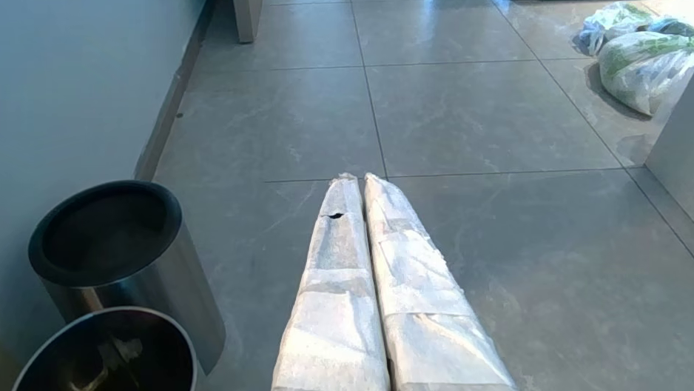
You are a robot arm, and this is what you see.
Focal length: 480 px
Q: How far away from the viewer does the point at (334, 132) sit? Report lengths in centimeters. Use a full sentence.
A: From the viewpoint of this photo, the point at (334, 132) is 134.4 centimeters away.
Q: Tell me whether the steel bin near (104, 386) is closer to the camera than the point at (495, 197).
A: yep
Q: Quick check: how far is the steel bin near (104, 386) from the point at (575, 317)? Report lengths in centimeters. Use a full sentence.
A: The direct distance between the steel bin near (104, 386) and the point at (575, 317) works out to 78.7 centimeters.
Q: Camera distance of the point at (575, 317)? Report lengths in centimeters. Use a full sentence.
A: From where the picture was taken, the point at (575, 317) is about 90.0 centimeters away.
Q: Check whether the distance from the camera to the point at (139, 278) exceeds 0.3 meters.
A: yep
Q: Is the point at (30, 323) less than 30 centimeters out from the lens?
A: nope
